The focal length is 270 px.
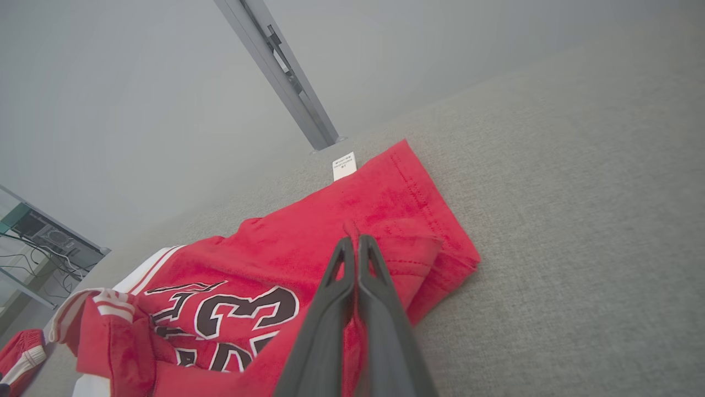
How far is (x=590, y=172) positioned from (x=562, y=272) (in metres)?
0.074

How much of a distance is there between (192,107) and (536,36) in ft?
2.360

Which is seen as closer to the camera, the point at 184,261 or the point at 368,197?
the point at 368,197

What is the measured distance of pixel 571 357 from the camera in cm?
10.8

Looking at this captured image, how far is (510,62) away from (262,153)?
58.0 cm

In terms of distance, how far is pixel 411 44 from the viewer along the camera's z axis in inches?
20.09

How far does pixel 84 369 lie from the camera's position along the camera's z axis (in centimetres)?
18.6

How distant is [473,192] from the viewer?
0.622 ft

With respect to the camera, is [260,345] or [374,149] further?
[374,149]

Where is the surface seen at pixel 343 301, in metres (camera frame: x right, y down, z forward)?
(-0.002, 0.023, 0.075)

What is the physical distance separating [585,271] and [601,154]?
0.291 feet

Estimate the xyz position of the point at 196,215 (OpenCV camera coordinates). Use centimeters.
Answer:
(-24.5, -0.7, 42.7)

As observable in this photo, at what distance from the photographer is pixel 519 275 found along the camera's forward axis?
0.139m

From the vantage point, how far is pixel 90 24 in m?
0.497

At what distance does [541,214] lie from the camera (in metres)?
0.156

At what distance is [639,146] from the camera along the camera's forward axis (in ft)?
0.515

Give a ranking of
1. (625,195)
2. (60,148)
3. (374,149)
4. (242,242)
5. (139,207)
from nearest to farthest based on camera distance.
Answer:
(625,195)
(242,242)
(374,149)
(60,148)
(139,207)

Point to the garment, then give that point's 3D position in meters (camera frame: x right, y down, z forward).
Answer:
(385, 193), at (0.026, -0.021, 0.210)
